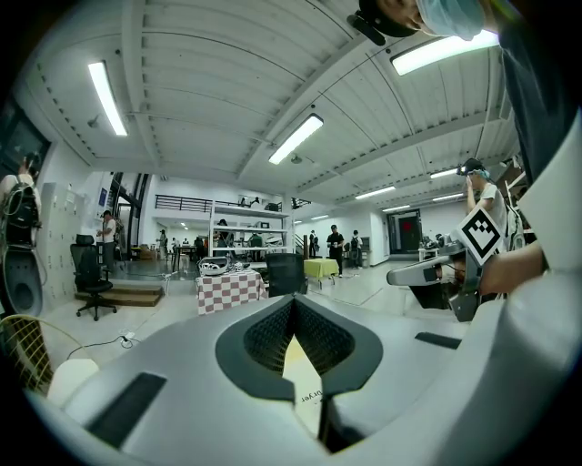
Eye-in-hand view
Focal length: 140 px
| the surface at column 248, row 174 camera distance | 3.3 meters. |
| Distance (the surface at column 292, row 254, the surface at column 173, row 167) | 3.2 meters. |
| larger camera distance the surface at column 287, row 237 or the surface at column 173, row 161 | The surface at column 287, row 237. |
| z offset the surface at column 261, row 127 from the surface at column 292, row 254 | 0.3 meters. |
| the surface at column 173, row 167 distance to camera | 2.4 meters. |
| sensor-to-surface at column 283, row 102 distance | 1.4 meters. |
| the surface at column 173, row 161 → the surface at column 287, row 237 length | 3.4 meters. |
